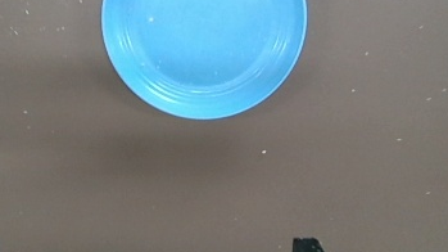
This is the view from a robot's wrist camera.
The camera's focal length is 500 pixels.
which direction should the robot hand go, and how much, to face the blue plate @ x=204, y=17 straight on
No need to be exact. 4 centimeters right, then 8 centimeters up
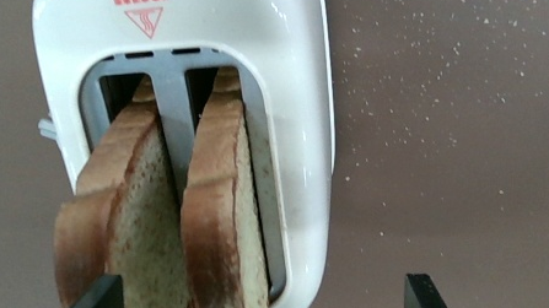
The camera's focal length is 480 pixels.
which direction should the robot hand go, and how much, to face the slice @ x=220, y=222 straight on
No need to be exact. 2 centimeters left, then 2 centimeters up
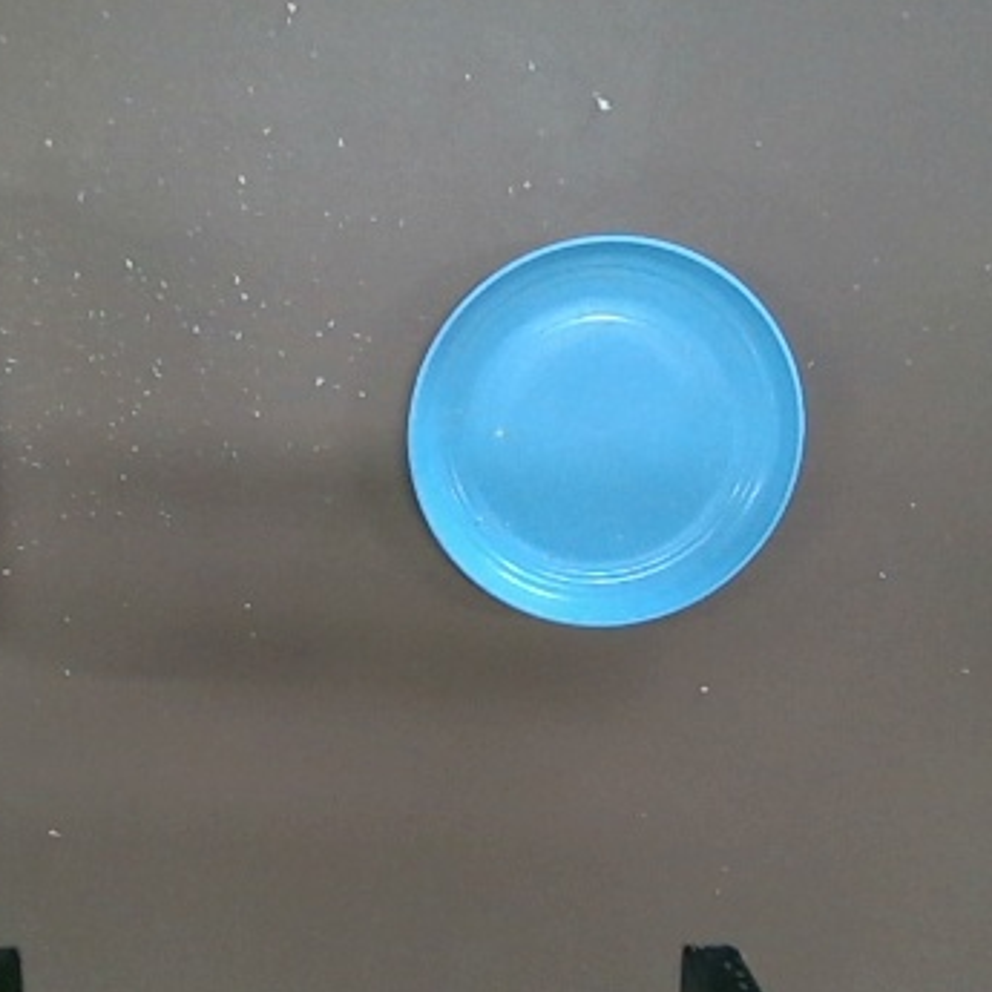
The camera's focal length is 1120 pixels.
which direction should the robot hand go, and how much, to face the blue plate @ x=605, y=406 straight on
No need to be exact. 10 centimeters right, then 10 centimeters up
